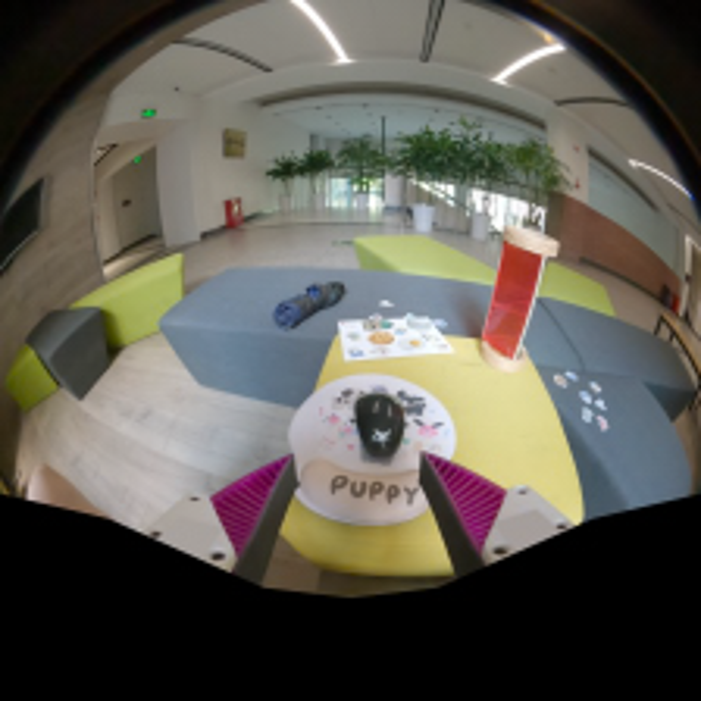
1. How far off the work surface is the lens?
30.1 centimeters
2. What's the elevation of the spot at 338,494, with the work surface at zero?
2.4 centimeters
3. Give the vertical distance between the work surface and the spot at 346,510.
2.2 centimeters
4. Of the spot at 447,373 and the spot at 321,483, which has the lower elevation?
The spot at 447,373
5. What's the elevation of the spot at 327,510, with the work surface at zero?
1.8 centimeters
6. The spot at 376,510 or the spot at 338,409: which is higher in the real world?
The spot at 376,510
